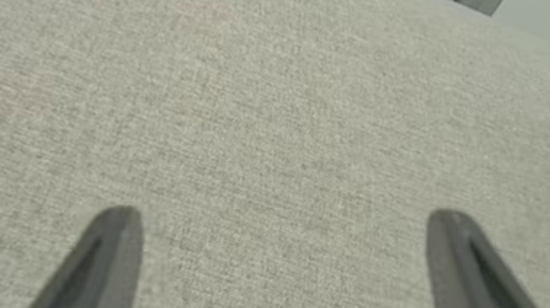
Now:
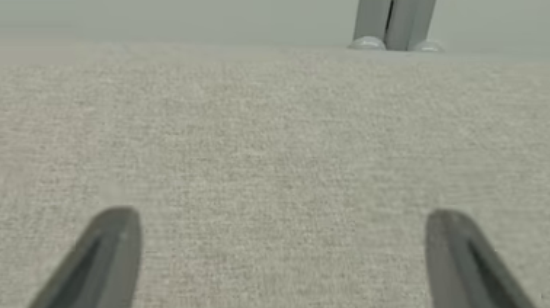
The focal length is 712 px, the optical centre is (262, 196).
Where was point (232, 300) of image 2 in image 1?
[327, 136]
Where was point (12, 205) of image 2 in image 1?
[153, 3]
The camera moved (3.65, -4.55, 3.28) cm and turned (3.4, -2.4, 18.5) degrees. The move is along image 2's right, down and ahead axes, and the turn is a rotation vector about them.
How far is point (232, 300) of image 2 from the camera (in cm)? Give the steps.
Match in image 1: (327, 136)
Lens distortion: small
With the camera's turn undone = (327, 136) rotated by (-3.4, 2.4, -18.5) degrees = (341, 155)
Disparity in y = 155 - 300 = -145 px
Pixels from centre = 155 - 196 = -41 px
Depth = (focal length × move down - pixels from centre × move ahead) / disparity = (712 × (-4.55) - (-41) × 3.28) / (-145) = (-3239.6 - (-134.48)) / (-145) = -3105.12 / (-145) = 21.4 cm
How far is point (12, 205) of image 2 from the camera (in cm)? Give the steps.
Match in image 1: (153, 3)
Lens distortion: small
With the camera's turn undone = (153, 3) rotated by (-3.4, 2.4, -18.5) degrees = (136, 87)
Disparity in x = 136 - 12 = 124 px
Pixels from centre = 136 - 262 = -126 px
Depth = (focal length × move right - pixels from centre × move ahead) / disparity = (712 × 3.65 - (-126) × 3.28) / 124 = (2598.8 - (-413.28)) / 124 = 3012.08 / 124 = 24.3 cm
